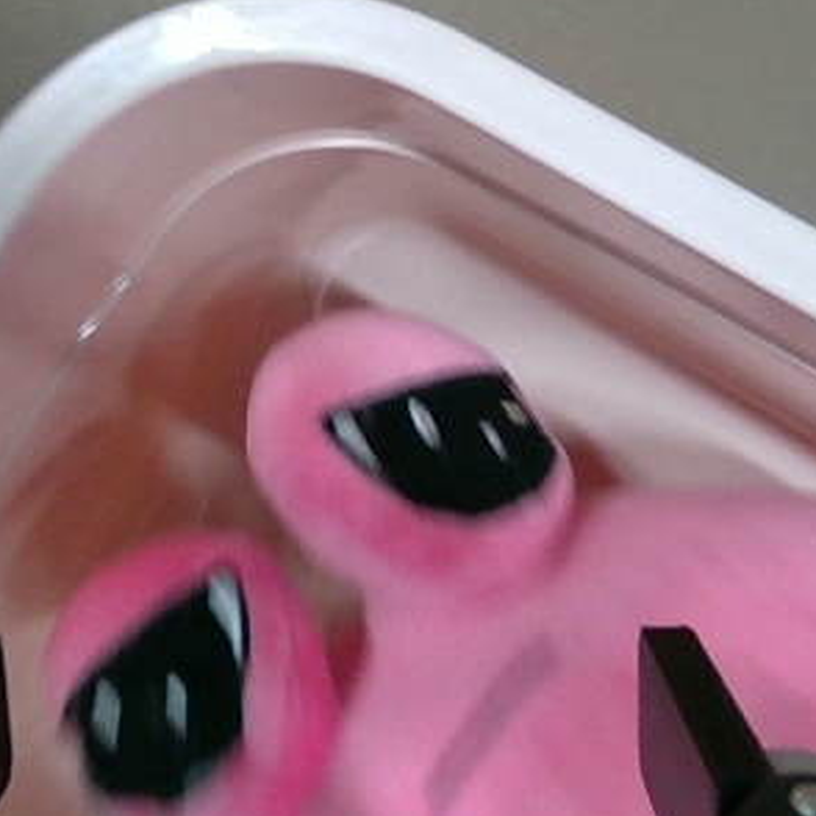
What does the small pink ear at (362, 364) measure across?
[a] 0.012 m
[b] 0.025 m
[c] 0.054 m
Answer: [c] 0.054 m
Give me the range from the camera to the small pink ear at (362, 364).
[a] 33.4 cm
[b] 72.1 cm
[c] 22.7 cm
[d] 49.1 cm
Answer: [c] 22.7 cm
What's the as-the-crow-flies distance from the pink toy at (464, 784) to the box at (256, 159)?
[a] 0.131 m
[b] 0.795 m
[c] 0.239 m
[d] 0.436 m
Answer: [a] 0.131 m
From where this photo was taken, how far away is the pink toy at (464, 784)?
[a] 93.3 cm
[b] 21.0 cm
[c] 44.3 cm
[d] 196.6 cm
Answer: [b] 21.0 cm
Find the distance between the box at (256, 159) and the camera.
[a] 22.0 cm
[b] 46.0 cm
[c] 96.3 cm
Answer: [a] 22.0 cm
